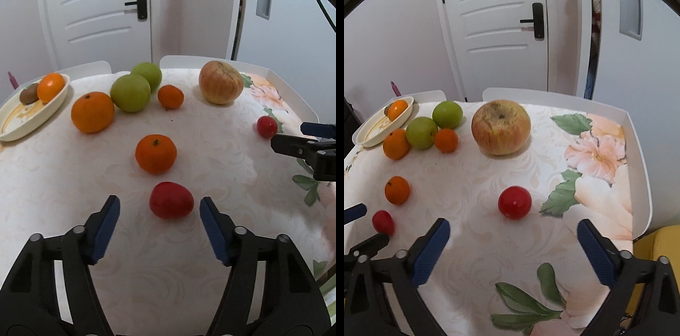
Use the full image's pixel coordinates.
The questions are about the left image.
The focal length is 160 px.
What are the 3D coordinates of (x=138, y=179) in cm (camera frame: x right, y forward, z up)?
(-2.8, 14.7, -1.0)

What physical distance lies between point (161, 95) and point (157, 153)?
0.101 metres

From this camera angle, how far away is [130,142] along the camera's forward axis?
17.2 centimetres

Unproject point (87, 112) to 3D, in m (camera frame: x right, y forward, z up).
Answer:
(-0.089, 0.154, 0.062)

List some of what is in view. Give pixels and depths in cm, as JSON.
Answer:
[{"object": "red tomato", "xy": [171, 203], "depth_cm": 11.2}]

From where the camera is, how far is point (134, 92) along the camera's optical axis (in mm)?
173

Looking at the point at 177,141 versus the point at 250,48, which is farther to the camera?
the point at 250,48

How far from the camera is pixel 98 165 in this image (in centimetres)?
15.4

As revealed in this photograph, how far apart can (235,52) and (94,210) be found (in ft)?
1.496

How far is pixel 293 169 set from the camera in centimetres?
15.7

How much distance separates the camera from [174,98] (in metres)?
0.191

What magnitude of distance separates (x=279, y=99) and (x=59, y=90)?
430 mm

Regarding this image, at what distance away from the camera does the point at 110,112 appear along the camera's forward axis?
0.565ft

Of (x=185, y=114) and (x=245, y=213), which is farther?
(x=185, y=114)

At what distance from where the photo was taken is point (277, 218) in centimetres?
12.5

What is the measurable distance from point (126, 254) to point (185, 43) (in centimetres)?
95.9

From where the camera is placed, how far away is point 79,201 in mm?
131

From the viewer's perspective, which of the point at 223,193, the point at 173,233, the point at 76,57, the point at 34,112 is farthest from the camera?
the point at 76,57
